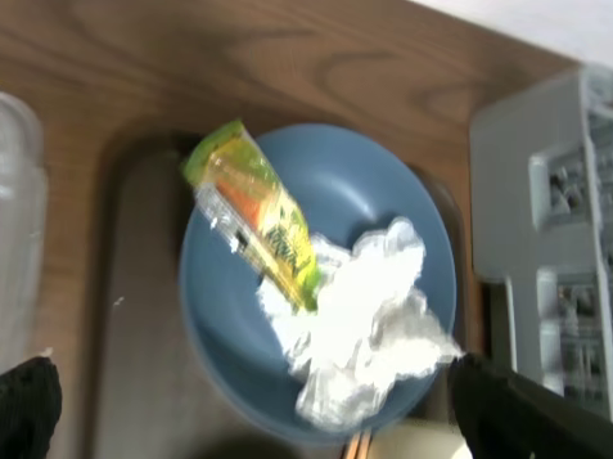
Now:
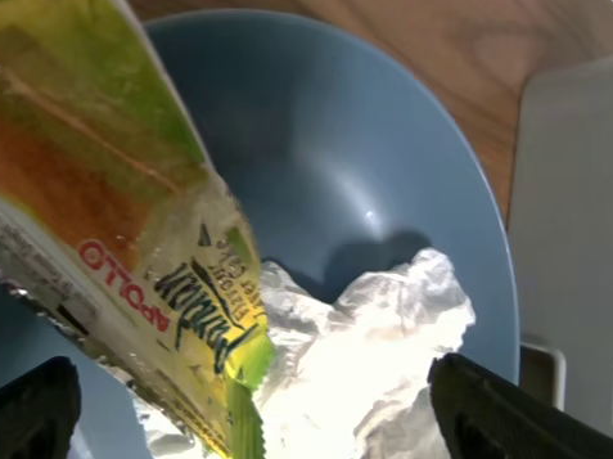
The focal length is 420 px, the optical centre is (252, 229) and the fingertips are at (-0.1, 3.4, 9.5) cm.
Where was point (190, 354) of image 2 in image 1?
[282, 267]
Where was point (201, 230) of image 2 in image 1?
[280, 210]
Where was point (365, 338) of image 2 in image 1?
[367, 263]
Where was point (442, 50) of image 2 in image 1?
[406, 112]
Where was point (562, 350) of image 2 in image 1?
[508, 273]
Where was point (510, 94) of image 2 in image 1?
[460, 128]
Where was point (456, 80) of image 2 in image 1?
[420, 127]
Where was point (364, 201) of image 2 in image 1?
[360, 200]
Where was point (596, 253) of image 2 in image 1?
[519, 213]
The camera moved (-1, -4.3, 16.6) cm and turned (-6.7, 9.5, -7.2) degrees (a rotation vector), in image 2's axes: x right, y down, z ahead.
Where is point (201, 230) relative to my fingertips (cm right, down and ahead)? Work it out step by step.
In image 1: (280, 210)
Lens distortion: small
Without the rotation = (280, 210) rotated by (6.7, -9.5, 7.2) degrees = (216, 160)
Shift in y = 160 - 230 = -70 px
Pixels from centre = 160 - 229 = -69 px
Depth = (focal length * move down - pixels from centre * move ahead) / shift = (420 * (-4.3) - (-69) * 16.6) / (-70) = (-1806 - (-1145.4)) / (-70) = -660.6 / (-70) = 9.4 cm
Right of the camera = (x - centre x) * depth / focal length = (201 - 252) * 9.4 / 420 = -1.1 cm
Down from the camera = (y - centre y) * depth / focal length = (230 - 229) * 9.4 / 420 = 0.0 cm
From the fingertips = (right, down, depth) - fingertips = (-1.1, 0.0, 9.4) - (-0.1, 3.4, 9.5) = (-1.0, -3.4, -0.1) cm
Between the fingers? no
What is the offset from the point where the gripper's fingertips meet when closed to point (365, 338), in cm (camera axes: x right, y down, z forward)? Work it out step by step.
In image 1: (367, 263)
Lens distortion: small
Without the rotation = (367, 263) rotated by (6.7, -9.5, 7.2) degrees = (293, 223)
Shift in y = 223 - 338 = -115 px
Pixels from centre = 223 - 229 = -6 px
Depth = (focal length * move down - pixels from centre * move ahead) / shift = (420 * (-4.3) - (-6) * 16.6) / (-115) = (-1806 - (-99.6)) / (-115) = -1706.4 / (-115) = 14.8 cm
Right of the camera = (x - centre x) * depth / focal length = (365 - 252) * 14.8 / 420 = 4.0 cm
Down from the camera = (y - centre y) * depth / focal length = (338 - 229) * 14.8 / 420 = 3.8 cm
From the fingertips = (right, down, depth) - fingertips = (4.0, 3.8, 14.8) - (-0.1, 3.4, 9.5) = (4.1, 0.4, 5.3) cm
Between the fingers? no
